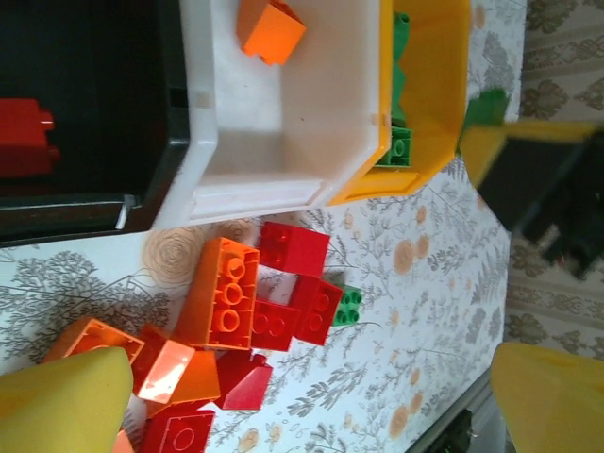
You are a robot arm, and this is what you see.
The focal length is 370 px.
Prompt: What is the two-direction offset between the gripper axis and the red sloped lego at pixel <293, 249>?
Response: left: 1.1 centimeters / down: 4.9 centimeters

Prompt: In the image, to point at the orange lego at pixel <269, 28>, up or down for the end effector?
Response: up

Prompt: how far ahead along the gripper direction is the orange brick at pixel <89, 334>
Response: roughly 6.5 centimeters

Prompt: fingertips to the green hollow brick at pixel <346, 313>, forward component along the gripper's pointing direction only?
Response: roughly 17.7 centimeters

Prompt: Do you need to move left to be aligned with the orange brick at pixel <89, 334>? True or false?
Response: true

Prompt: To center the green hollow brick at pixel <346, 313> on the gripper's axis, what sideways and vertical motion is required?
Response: right: 3.2 centimeters / down: 12.9 centimeters

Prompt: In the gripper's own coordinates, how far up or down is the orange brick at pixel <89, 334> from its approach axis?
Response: down: 5.1 centimeters

